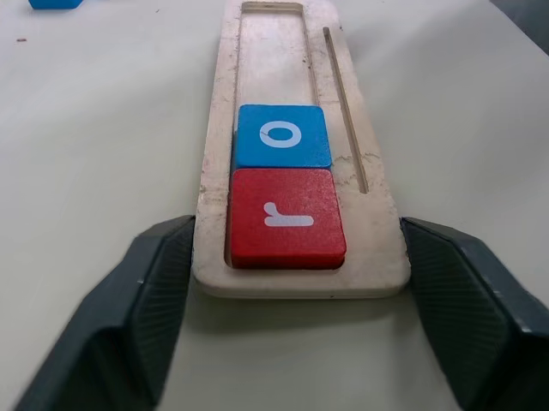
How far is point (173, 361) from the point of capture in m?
0.086

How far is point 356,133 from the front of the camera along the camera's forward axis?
0.128m

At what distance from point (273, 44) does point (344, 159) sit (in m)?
0.087

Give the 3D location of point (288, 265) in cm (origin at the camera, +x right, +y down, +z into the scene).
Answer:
(0.4, 1.6, 9.1)

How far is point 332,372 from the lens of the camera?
85 mm

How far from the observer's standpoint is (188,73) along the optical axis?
169mm

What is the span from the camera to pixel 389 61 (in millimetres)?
177

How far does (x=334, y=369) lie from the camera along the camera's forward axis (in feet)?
0.281

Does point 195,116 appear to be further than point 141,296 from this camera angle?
Yes

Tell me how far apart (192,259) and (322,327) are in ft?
0.131

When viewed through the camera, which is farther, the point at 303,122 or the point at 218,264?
the point at 303,122

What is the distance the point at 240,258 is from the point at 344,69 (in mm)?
110

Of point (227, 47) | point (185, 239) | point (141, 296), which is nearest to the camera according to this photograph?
point (141, 296)

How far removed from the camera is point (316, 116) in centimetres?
12.3

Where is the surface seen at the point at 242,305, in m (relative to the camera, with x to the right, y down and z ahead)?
(-0.009, 0.028, 0.096)

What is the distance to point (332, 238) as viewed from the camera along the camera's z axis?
0.299 ft

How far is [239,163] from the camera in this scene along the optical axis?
0.109 meters

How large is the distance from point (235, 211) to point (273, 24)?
137mm

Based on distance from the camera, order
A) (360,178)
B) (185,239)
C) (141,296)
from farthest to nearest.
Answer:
(360,178)
(185,239)
(141,296)

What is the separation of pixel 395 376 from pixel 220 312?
0.048 m

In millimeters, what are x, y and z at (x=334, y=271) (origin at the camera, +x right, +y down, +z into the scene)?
(16, 18, 93)

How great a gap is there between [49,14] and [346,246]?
24.1 cm

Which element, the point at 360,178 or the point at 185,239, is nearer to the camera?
the point at 185,239
